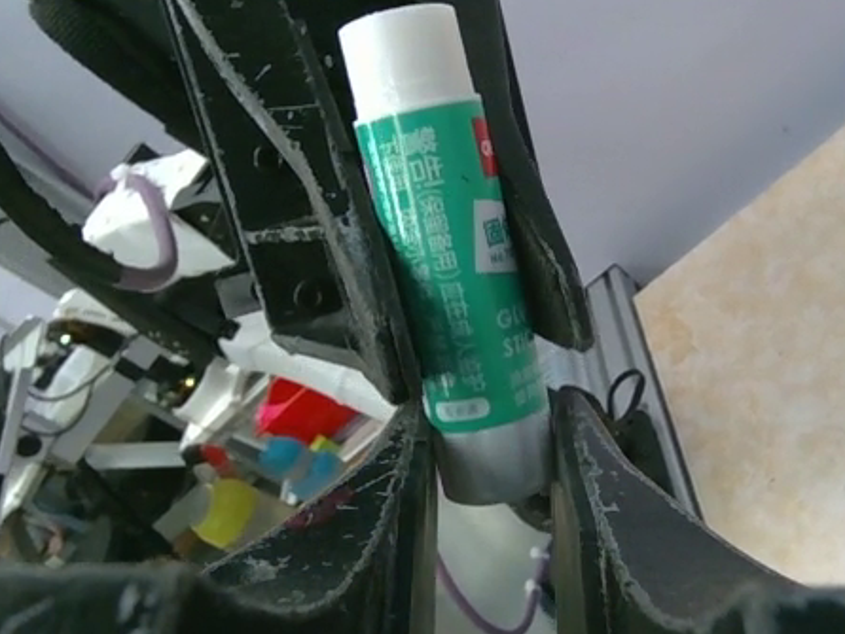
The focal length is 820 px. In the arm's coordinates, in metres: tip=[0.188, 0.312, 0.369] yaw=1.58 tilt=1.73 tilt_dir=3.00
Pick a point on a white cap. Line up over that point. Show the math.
White cap: pixel (404, 57)
Going straight down, the gripper lands at: (503, 408)
Gap right in the image ≈ 0.034 m, after correcting for the viewing angle (in raw pixels, the point is left of the landing spot)
Gap up in the image ≈ 0.003 m
Image right, in the arm's axes = (cos(yaw), sin(yaw)) = (cos(1.58), sin(1.58)) = (-0.009, 1.000)
Image up, in the arm's axes = (-sin(yaw), cos(yaw)) = (-1.000, -0.009)
Move = gap right * image right + gap up * image up = 0.034 * (-0.009, 1.000) + 0.003 * (-1.000, -0.009) = (-0.003, 0.034) m
New position = tip + move = (0.188, 0.312) + (-0.003, 0.034) = (0.185, 0.346) m
Distance to move = sqrt((-0.003)^2 + 0.034^2) = 0.034 m
Lined up to begin with (within 0.02 m)? 0.034 >= 0.02, so no
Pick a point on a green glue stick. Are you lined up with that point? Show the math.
Green glue stick: pixel (421, 118)
Going straight down, the gripper lands at: (503, 408)
Gap right in the image ≈ 0.031 m, after correcting for the viewing angle (in raw pixels, the point is left of the landing spot)
Gap up in the image ≈ -0.001 m
Image right, in the arm's axes = (cos(yaw), sin(yaw)) = (cos(1.58), sin(1.58)) = (-0.009, 1.000)
Image up, in the arm's axes = (-sin(yaw), cos(yaw)) = (-1.000, -0.009)
Move = gap right * image right + gap up * image up = 0.031 * (-0.009, 1.000) + (-0.001) * (-1.000, -0.009) = (0.001, 0.031) m
New position = tip + move = (0.188, 0.312) + (0.001, 0.031) = (0.189, 0.343) m
Distance to move = sqrt(0.001^2 + 0.031^2) = 0.031 m
Lined up (within 0.02 m)? 0.031 >= 0.02, so no
